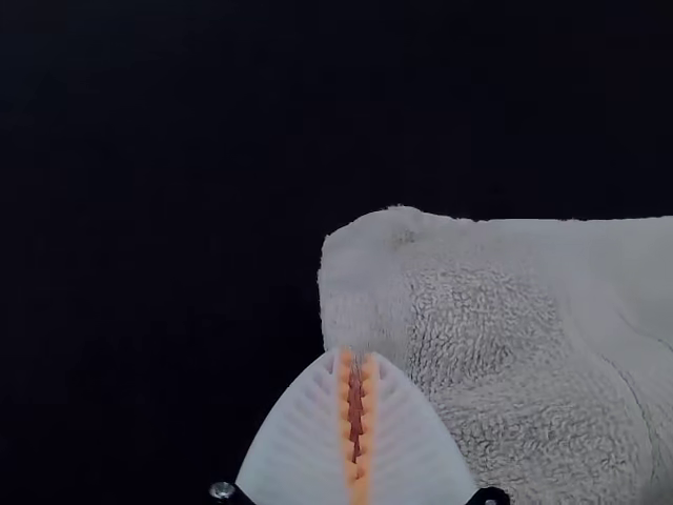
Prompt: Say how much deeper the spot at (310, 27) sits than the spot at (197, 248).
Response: Looks like 5.3 cm.

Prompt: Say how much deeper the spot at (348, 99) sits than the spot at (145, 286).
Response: Looks like 3.7 cm.

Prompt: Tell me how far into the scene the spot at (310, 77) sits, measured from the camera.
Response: The spot at (310, 77) sits about 25.0 cm away.

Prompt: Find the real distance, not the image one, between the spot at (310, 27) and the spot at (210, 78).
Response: Best guess: 5.6 cm.

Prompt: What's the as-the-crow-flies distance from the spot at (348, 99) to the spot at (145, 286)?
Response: The distance is about 11.6 cm.

